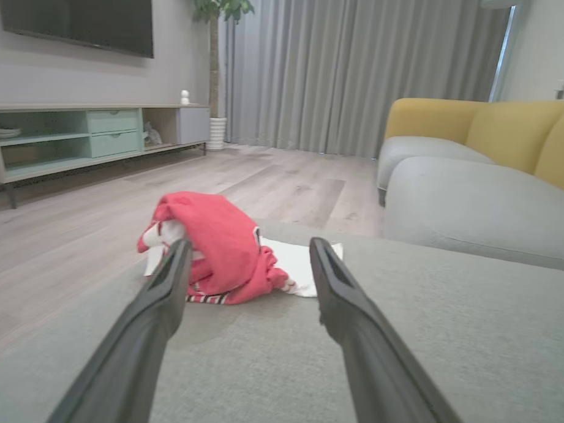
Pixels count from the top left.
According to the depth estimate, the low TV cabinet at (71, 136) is 1.7m from the camera.
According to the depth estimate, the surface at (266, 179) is 2.4m from the camera.
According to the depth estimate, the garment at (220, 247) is 0.3m from the camera.
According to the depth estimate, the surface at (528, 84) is 2.4m from the camera.
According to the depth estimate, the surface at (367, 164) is 3.3m from the camera.
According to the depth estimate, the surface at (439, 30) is 3.2m from the camera.
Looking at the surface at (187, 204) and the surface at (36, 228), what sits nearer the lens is the surface at (187, 204).
